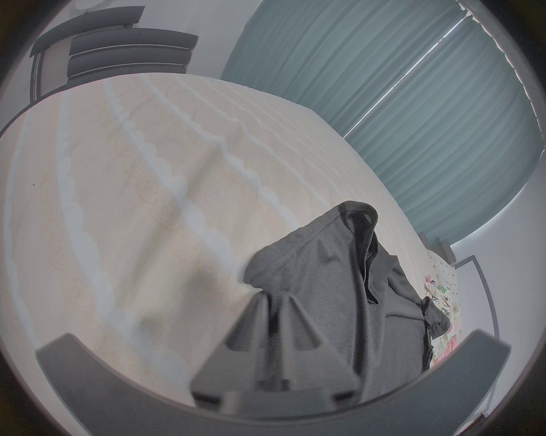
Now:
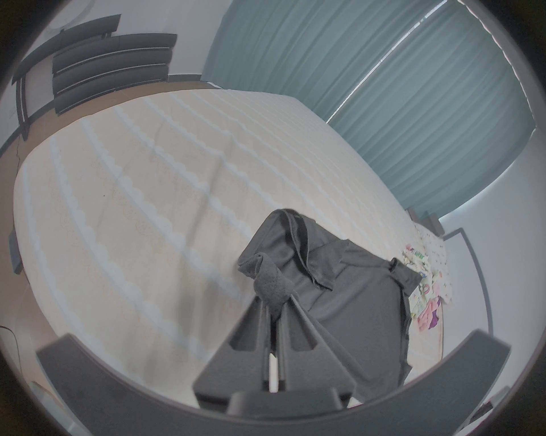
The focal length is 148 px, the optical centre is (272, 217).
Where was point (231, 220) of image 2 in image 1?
[220, 257]
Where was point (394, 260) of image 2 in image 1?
[427, 299]
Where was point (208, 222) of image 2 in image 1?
[171, 260]
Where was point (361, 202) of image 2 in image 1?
[389, 228]
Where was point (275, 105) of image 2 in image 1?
[293, 110]
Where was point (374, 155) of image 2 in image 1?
[389, 177]
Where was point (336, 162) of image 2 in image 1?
[360, 179]
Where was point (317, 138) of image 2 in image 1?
[338, 150]
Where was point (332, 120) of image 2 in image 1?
[348, 137]
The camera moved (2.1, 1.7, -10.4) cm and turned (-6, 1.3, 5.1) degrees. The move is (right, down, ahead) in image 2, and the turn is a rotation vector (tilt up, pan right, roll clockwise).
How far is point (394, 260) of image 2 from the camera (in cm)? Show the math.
Same point in image 1: (427, 299)
Lens distortion: too large to triangulate
Estimated depth ≈ 37.3 cm
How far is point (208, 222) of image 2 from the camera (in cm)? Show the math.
Same point in image 1: (171, 260)
Lens distortion: too large to triangulate
Estimated depth ≈ 18.3 cm
